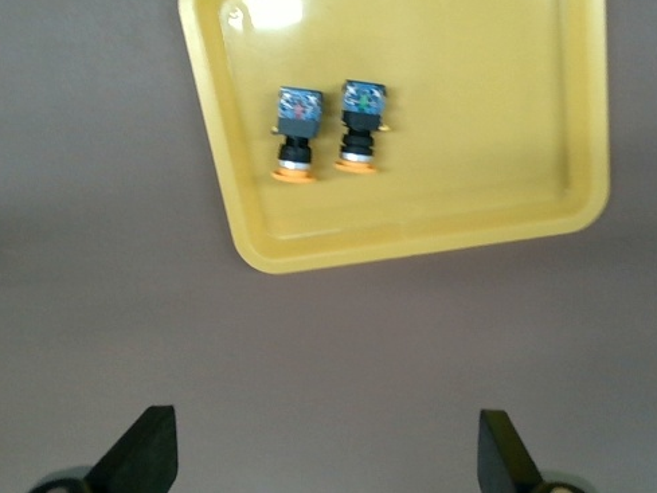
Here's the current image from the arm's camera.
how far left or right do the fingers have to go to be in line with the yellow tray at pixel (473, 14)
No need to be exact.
right 10 centimetres
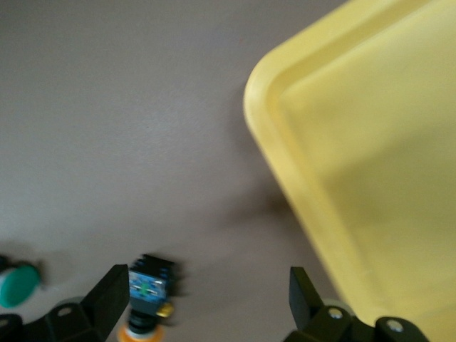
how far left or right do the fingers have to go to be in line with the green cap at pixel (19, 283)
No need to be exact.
left 19 centimetres
